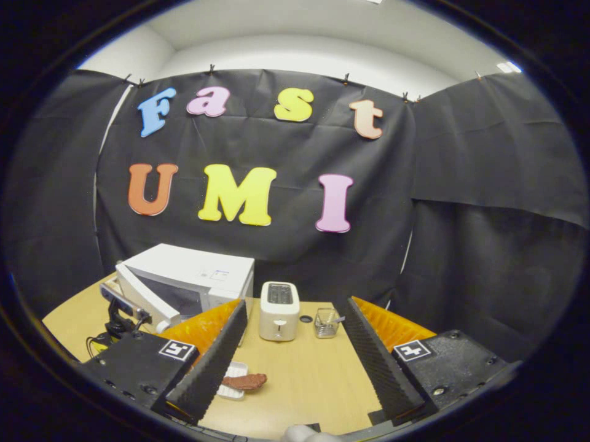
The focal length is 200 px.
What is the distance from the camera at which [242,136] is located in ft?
2.835

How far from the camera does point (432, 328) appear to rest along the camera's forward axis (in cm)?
60.9

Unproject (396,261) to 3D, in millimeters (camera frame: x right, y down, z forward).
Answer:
(553, 248, 947)

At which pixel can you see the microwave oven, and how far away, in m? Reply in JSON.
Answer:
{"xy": [196, 276], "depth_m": 0.473}

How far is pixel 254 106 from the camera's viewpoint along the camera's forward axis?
2.777ft

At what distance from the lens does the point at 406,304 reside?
0.836 m

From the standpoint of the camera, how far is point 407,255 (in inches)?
37.23

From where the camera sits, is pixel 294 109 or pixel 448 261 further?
pixel 294 109

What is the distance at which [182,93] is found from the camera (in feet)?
2.388

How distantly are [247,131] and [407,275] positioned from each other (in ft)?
3.892

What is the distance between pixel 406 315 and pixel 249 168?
1176 mm

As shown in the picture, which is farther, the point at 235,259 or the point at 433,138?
the point at 433,138

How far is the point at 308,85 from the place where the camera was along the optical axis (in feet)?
2.810

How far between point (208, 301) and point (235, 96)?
3.543ft

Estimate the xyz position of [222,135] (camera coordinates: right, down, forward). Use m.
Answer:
(-0.357, -0.484, 0.843)

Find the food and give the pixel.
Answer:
(245,381)

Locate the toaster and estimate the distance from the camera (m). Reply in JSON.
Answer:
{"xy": [278, 302], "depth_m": 0.532}

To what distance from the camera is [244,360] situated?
41.0cm

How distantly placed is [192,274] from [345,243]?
0.693m

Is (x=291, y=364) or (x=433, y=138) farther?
(x=433, y=138)
